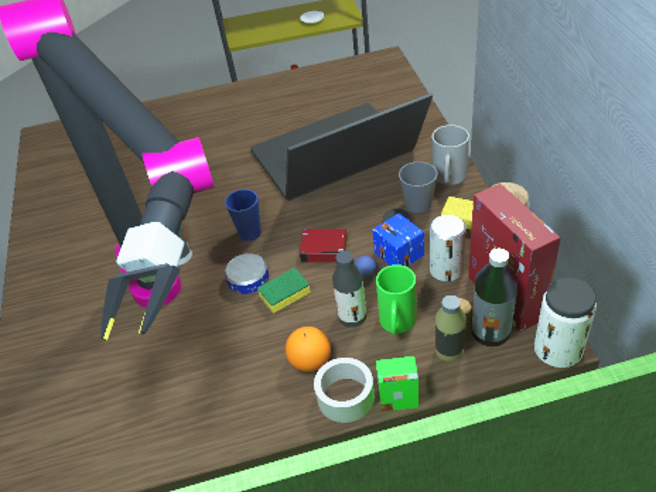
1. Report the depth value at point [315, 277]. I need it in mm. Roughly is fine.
around 1360 mm
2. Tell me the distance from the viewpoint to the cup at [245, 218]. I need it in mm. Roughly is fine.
around 1399 mm
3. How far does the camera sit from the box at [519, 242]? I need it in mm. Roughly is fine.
around 1087 mm
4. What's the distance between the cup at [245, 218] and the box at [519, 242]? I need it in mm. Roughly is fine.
around 572 mm
